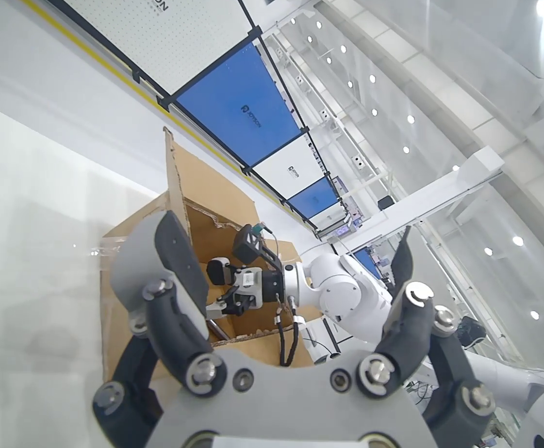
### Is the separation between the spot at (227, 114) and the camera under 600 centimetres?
yep

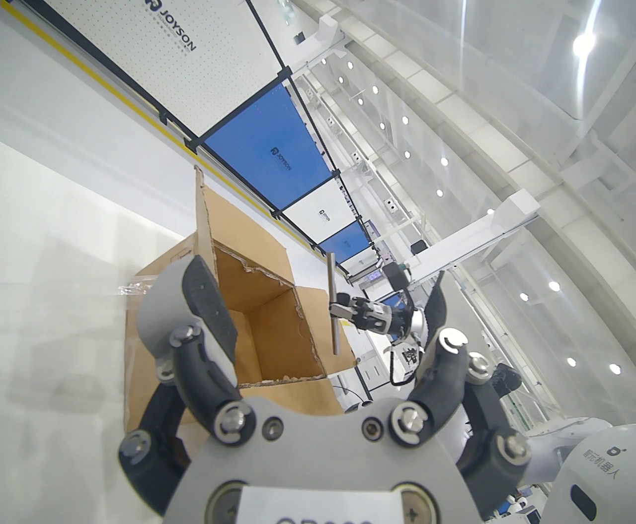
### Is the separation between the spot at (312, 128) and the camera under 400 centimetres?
yep

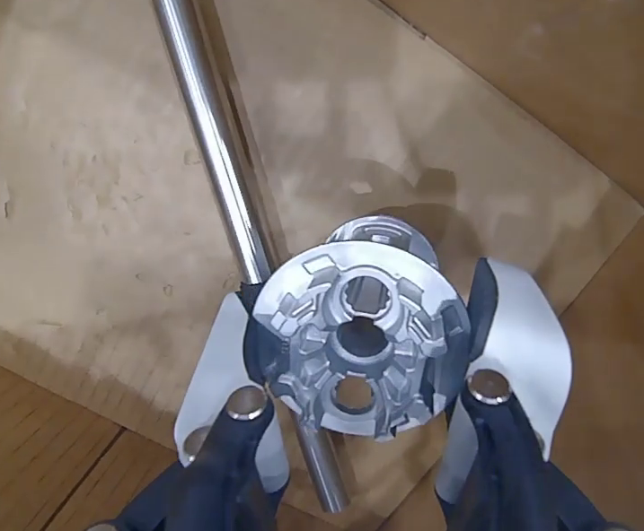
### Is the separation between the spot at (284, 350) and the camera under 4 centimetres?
nope

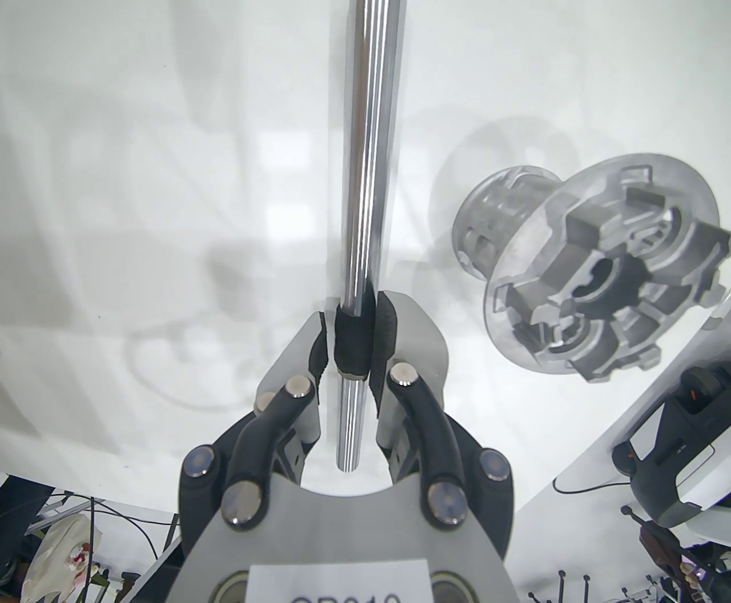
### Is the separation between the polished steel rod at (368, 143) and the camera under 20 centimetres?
yep

